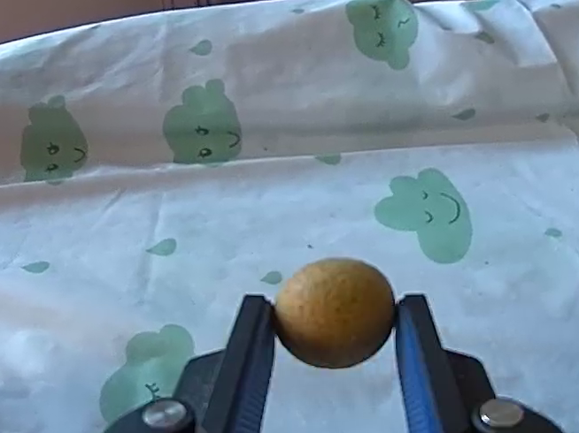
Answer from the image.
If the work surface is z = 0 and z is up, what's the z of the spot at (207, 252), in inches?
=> 0.0 inches
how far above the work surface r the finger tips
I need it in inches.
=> 2.2 inches
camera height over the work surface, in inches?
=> 6.2 inches
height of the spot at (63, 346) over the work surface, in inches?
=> 0.0 inches
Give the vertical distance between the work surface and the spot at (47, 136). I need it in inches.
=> 0.7 inches
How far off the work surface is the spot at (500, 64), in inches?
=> 1.3 inches
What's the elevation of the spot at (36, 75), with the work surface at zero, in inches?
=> 1.8 inches
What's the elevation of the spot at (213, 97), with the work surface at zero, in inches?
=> 1.0 inches
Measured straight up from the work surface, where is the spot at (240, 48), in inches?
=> 1.8 inches
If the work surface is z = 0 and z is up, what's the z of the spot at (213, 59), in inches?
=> 1.7 inches
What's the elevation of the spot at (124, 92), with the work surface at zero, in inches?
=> 1.3 inches
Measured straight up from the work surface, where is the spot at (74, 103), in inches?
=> 1.3 inches
